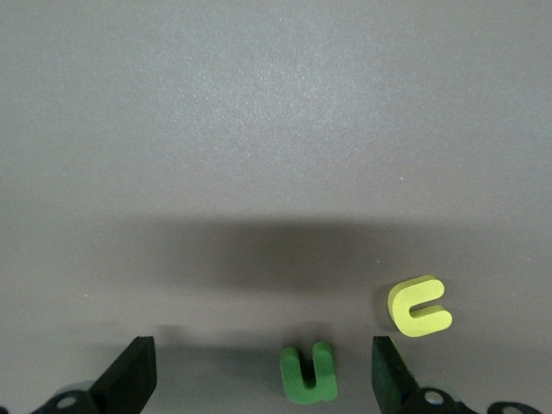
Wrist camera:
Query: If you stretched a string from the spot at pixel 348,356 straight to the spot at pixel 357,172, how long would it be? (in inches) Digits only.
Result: 3.3
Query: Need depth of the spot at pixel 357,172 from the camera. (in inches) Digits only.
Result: 6.2
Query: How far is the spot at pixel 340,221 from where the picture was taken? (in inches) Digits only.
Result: 6.3
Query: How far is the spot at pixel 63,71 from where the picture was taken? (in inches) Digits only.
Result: 6.2
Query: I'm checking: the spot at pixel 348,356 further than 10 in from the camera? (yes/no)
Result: no
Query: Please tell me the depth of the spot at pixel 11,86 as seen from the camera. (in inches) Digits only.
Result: 6.2
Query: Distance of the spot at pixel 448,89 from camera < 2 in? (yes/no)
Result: no
